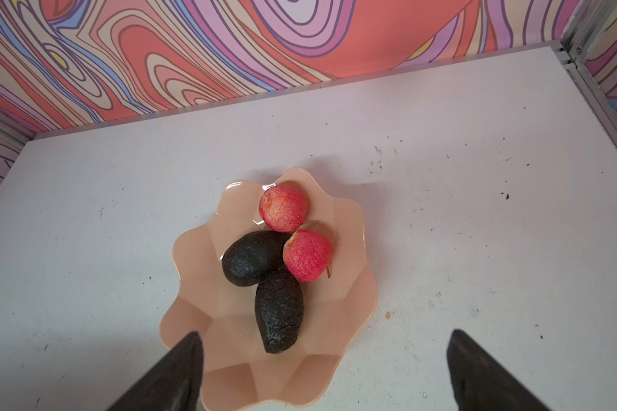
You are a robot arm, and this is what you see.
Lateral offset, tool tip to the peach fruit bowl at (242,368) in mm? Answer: left: 84 mm
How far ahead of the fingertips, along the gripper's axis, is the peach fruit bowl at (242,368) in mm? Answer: approx. 120 mm
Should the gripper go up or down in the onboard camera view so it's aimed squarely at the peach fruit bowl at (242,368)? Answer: down
